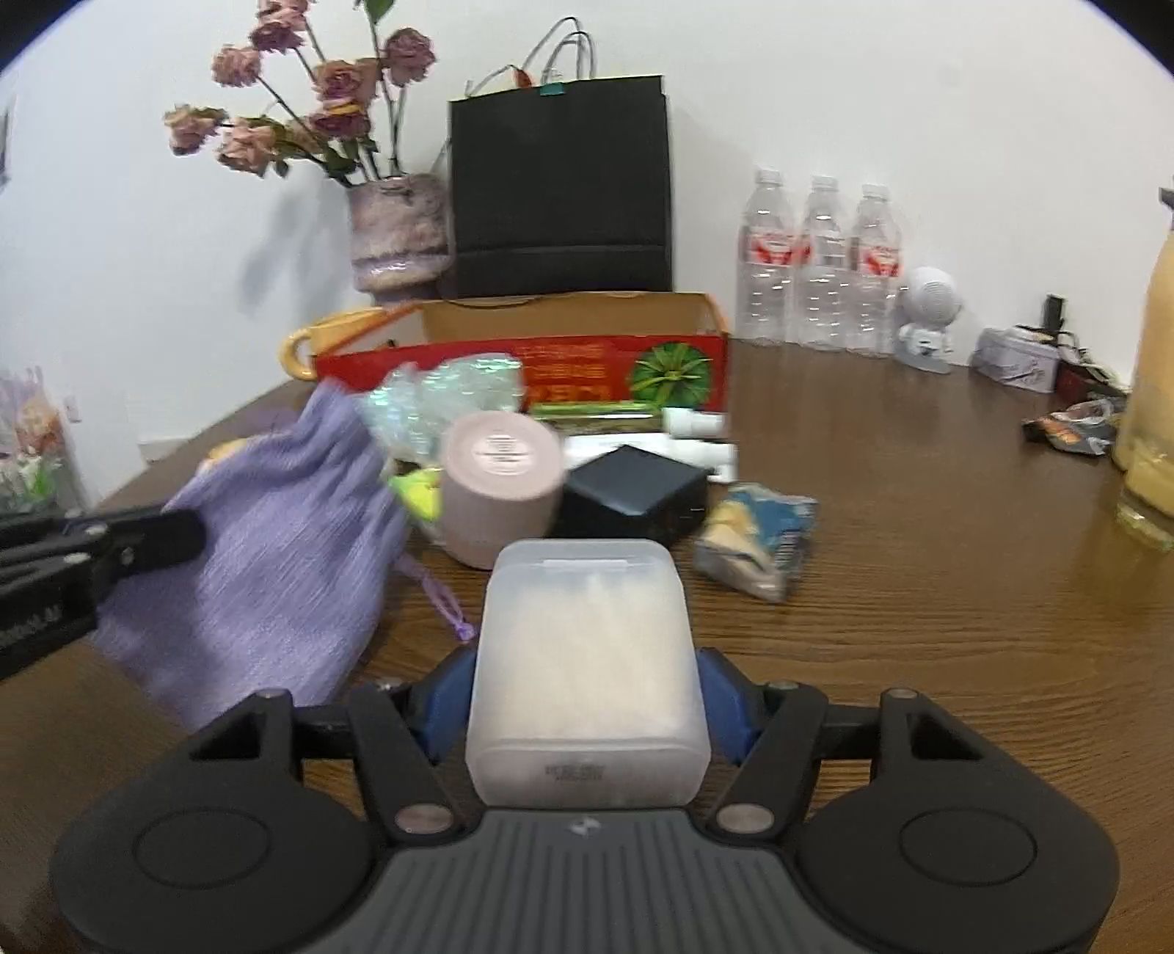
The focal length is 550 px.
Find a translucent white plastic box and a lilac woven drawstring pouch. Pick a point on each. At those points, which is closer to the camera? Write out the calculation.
Translucent white plastic box: at (588, 646), depth ≈ 10.9 cm
Lilac woven drawstring pouch: at (287, 544), depth ≈ 18.1 cm
Comparison: 10.9 < 18.1
Answer: translucent white plastic box
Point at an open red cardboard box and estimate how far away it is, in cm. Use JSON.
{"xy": [558, 360], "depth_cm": 36.8}
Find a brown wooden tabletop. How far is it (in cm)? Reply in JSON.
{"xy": [918, 558], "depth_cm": 24.2}
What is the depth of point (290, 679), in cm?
16.5
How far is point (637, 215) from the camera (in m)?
0.51
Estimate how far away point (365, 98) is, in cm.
41.7
